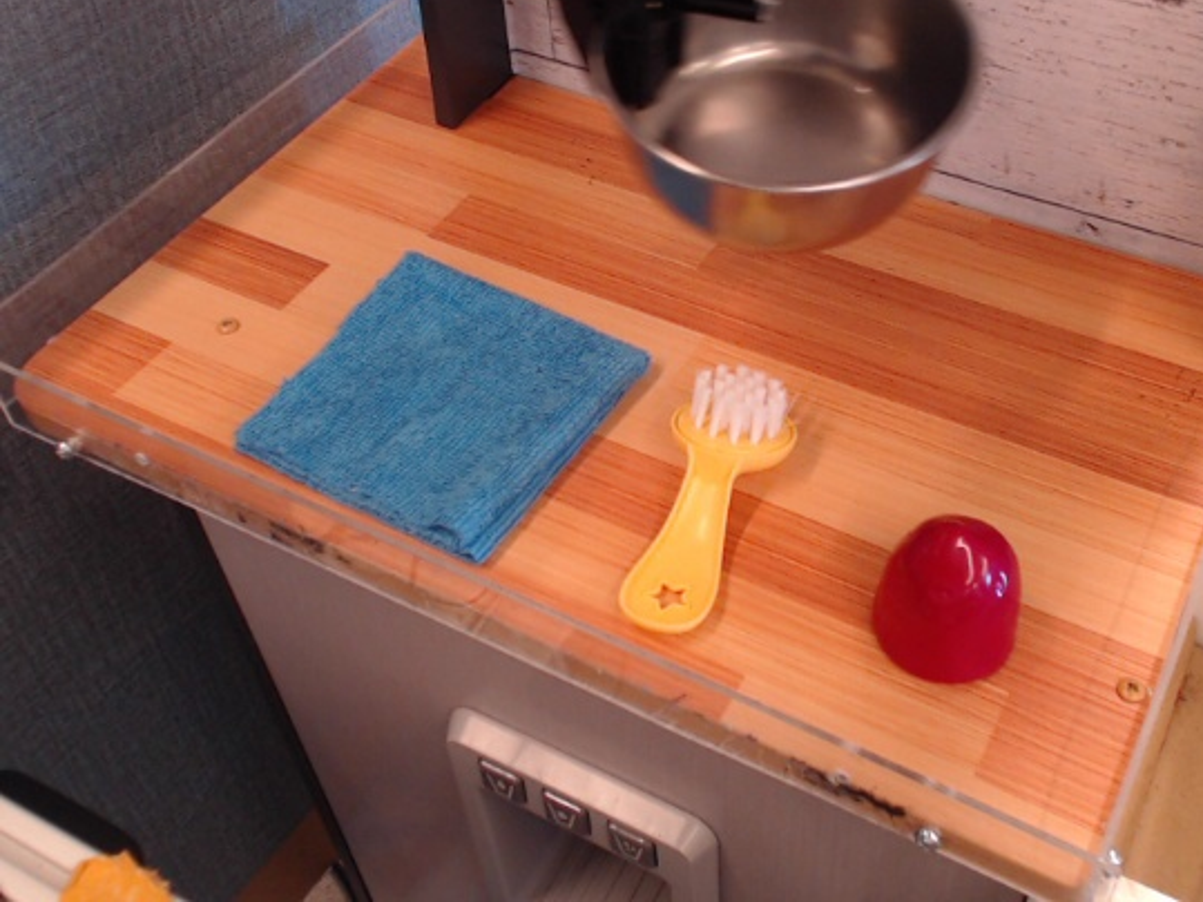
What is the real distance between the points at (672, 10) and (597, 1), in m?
0.026
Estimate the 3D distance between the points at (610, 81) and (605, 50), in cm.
1.2
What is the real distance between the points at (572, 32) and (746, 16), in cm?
6.2
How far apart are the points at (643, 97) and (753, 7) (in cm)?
5.7
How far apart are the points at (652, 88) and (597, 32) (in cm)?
2.6
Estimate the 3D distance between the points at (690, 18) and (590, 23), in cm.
3.5
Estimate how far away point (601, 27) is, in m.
0.446
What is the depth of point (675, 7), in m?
0.431
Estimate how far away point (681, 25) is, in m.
0.455
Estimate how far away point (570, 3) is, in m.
0.435
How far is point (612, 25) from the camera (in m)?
0.452
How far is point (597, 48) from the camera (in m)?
0.447
